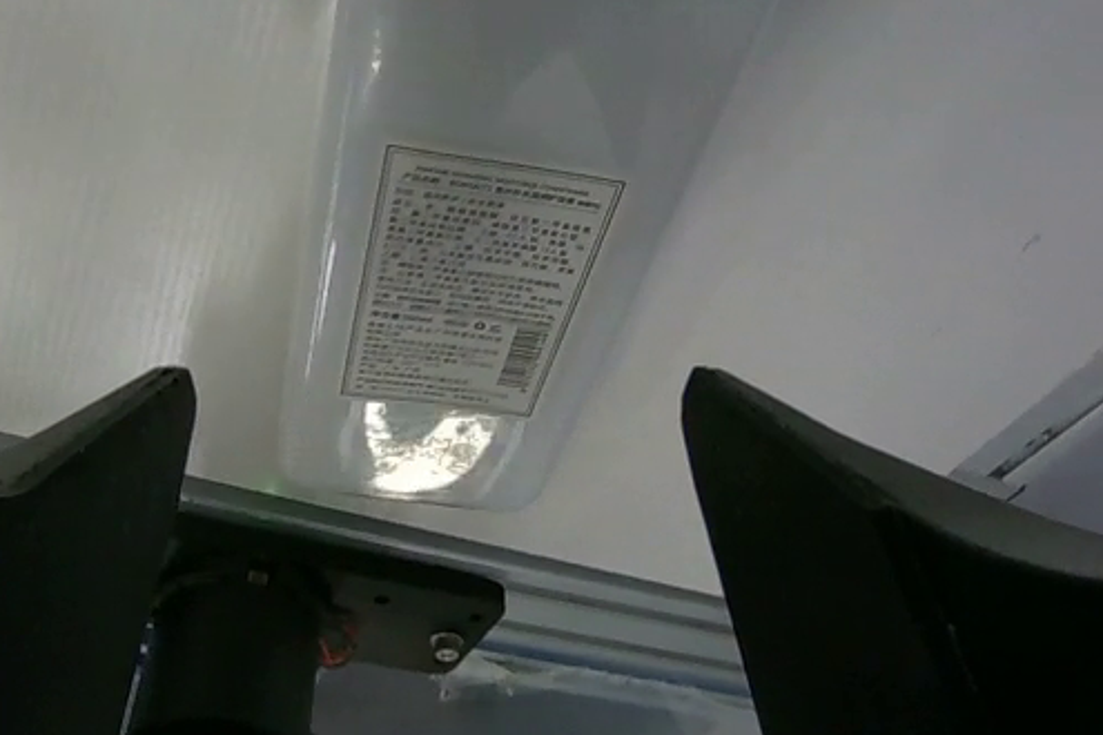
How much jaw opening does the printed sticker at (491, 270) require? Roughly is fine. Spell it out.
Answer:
five centimetres
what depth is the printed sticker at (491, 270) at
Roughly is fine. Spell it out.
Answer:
nineteen centimetres
